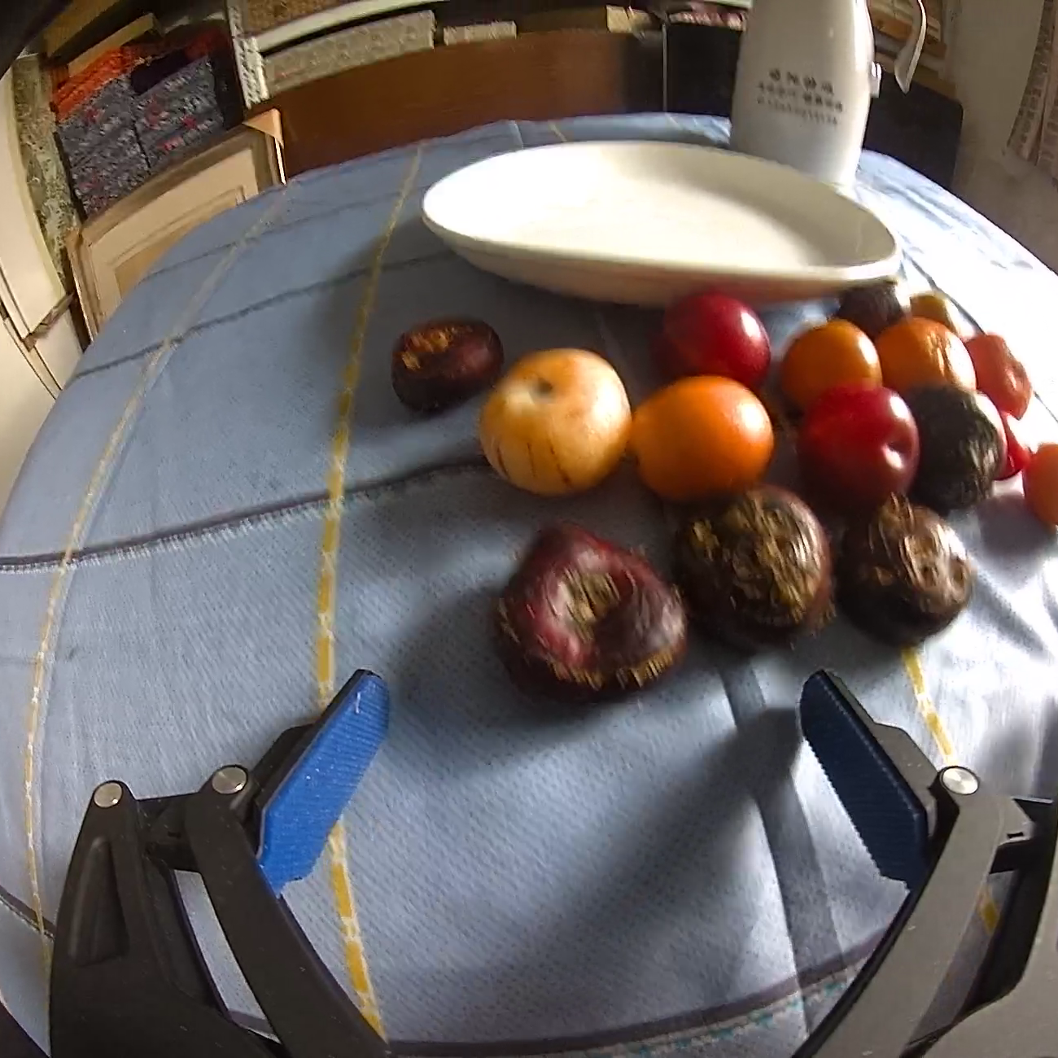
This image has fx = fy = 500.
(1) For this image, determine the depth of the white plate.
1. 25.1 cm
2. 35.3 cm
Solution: 1.
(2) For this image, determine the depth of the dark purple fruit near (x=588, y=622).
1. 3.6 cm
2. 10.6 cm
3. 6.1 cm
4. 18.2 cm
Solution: 2.
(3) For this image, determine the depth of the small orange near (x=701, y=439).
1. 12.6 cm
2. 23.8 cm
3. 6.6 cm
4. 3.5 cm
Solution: 1.
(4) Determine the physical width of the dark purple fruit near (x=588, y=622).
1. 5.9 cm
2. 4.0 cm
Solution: 2.
